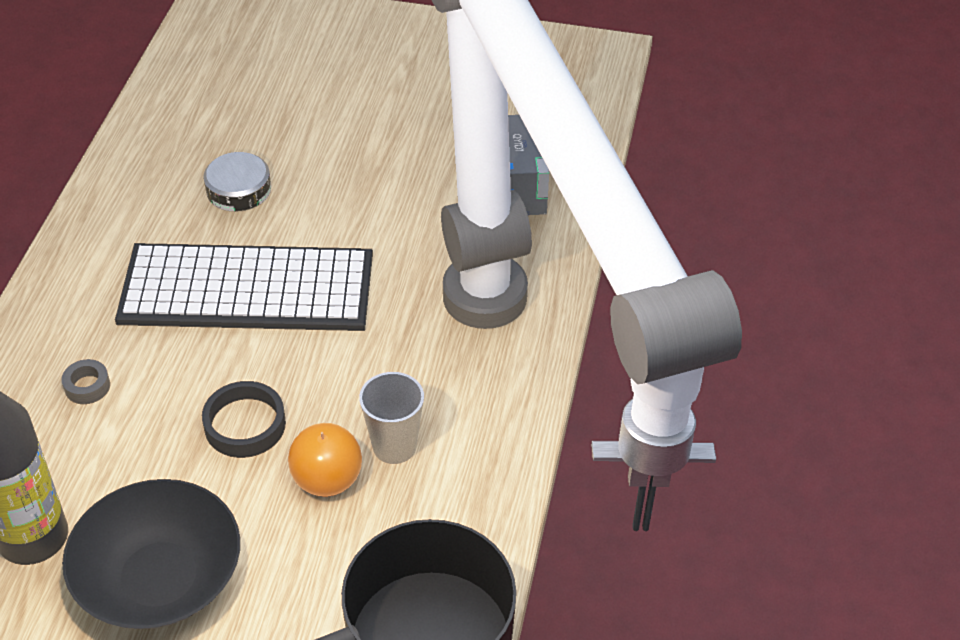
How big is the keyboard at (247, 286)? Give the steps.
True size ≈ 29.8 cm
Opposite edges: (124, 284), (368, 289)
Size in the image = sqrt((368 - 124)^2 + (289 - 284)^2) = 244 px
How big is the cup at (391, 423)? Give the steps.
True size ≈ 10.2 cm
Opposite edges: (391, 372), (391, 463)
Size in the image = 463 - 372 = 91 px
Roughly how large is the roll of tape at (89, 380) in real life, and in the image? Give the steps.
True size ≈ 5.1 cm
Opposite edges: (64, 389), (107, 374)
Size in the image = sqrt((107 - 64)^2 + (389 - 374)^2) = 46 px
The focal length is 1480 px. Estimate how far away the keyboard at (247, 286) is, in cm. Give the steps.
Depth = focal length * true size / size in the image = 1480 * 29.8 / 244 = 180.8 cm
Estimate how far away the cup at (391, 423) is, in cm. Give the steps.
Depth = focal length * true size / size in the image = 1480 * 10.2 / 91 = 165.9 cm
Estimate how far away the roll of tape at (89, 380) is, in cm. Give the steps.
Depth = focal length * true size / size in the image = 1480 * 5.1 / 46 = 164.1 cm
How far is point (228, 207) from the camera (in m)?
1.92
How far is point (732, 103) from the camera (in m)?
3.55
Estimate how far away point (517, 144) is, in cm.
190.5
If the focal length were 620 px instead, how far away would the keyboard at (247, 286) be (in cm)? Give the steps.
Depth = focal length * true size / size in the image = 620 * 29.8 / 244 = 75.7 cm
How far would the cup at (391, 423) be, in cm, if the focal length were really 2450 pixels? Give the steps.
Depth = focal length * true size / size in the image = 2450 * 10.2 / 91 = 274.6 cm
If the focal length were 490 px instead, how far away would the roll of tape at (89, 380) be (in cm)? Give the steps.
Depth = focal length * true size / size in the image = 490 * 5.1 / 46 = 54.3 cm
